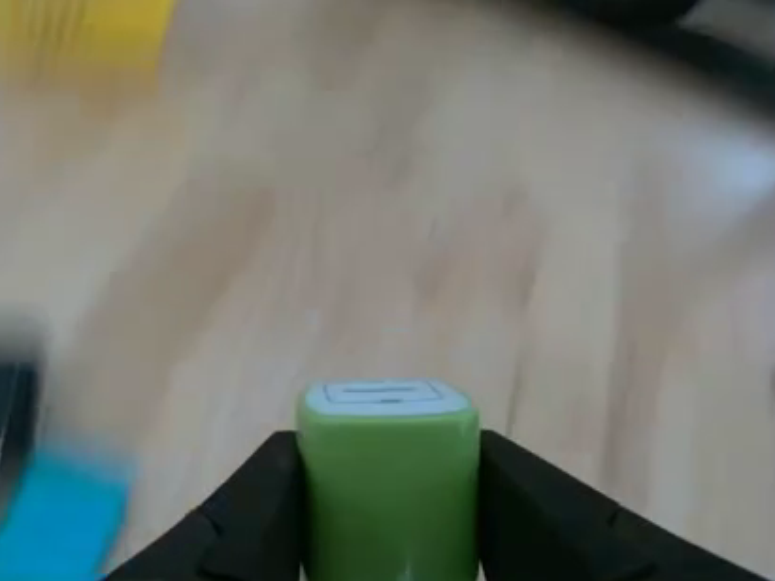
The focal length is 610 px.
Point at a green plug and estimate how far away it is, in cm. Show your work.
Position in the image: (389, 432)
Opposite edges: (311, 530), (473, 521)
Span in the image = √((473 - 311)² + (530 - 521)²) = 162 px
Physical span ≈ 2.4 cm
Distance from the camera = focal length × physical span / span in the image = 610 × 2.4 / 162 = 9.0 cm
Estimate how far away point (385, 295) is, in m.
0.291
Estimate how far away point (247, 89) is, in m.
0.340
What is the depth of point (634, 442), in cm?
28.1
